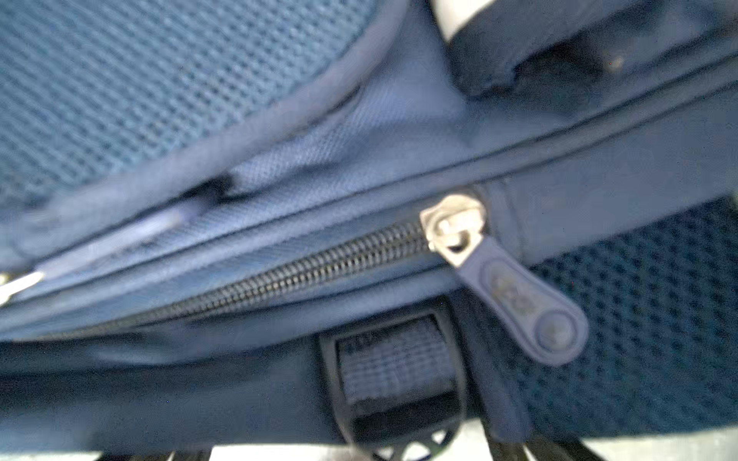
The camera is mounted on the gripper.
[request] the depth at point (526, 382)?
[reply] The range from the camera to point (526, 382) is 5.6 centimeters.
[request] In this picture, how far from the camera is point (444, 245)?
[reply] Relative to the camera, point (444, 245) sits at a depth of 5.4 centimeters.
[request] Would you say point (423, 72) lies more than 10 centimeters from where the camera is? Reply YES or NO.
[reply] NO
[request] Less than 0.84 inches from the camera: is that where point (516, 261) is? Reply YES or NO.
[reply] NO
